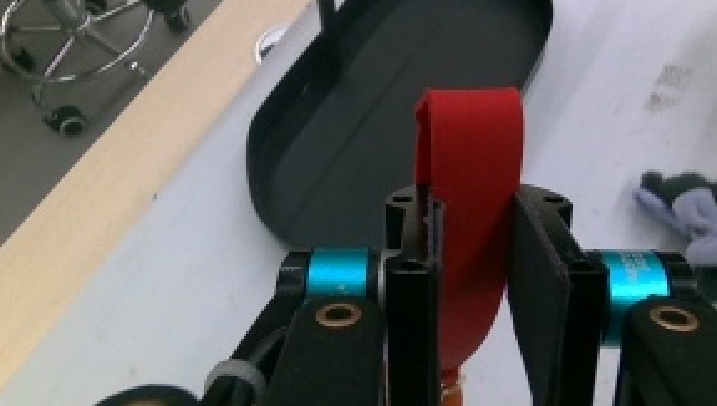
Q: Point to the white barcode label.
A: No white barcode label in view, so I can't say.
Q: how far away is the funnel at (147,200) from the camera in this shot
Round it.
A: There isn't a funnel in this view.
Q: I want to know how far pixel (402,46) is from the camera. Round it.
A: 44 cm
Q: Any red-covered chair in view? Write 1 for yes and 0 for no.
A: 0
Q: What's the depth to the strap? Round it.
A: 9 cm
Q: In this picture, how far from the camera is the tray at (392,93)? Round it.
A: 42 cm
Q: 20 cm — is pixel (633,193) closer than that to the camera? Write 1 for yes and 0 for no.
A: 0
